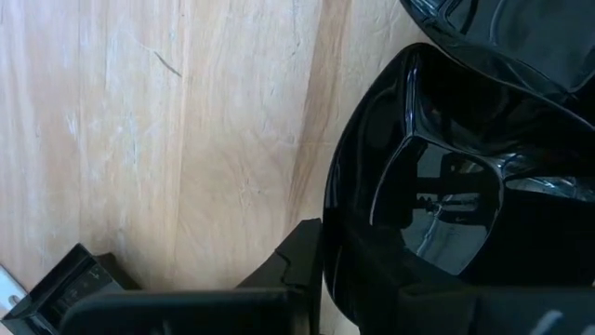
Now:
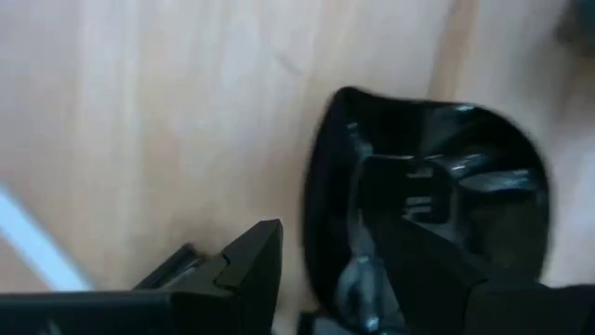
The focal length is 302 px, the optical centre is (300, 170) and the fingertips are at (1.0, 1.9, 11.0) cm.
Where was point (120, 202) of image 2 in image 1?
[29, 202]
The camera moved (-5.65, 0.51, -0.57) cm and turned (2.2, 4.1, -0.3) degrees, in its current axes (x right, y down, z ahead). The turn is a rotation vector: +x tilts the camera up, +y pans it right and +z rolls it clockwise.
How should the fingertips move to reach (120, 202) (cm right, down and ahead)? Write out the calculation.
Same point in image 1: (29, 202)
Lens distortion: small
Corrected for the turn = (29, 202) rotated by (-2.2, -4.1, 0.3) degrees = (-15, 215)
Disparity in x = -15 − 120 = -135 px
Pixels from centre = -15 − 300 = -315 px
Depth = (focal length × move right − pixels from centre × move ahead) / disparity = (302 × (-5.65) − (-315) × (-0.57)) / (-135) = (-1706.3 − 179.55) / (-135) = -1885.85 / (-135) = 14.0 cm
Right of the camera = (x − centre x) × depth / focal length = (120 − 300) × 14.0 / 302 = -8.3 cm
Down from the camera = (y − centre y) × depth / focal length = (202 − 170) × 14.0 / 302 = 1.5 cm
From the fingertips = (right, down, depth) − fingertips = (-8.3, 1.5, 14.0) − (1.0, 1.9, 11.0) = (-9.3, -0.4, 3.0) cm
Between the fingers? no
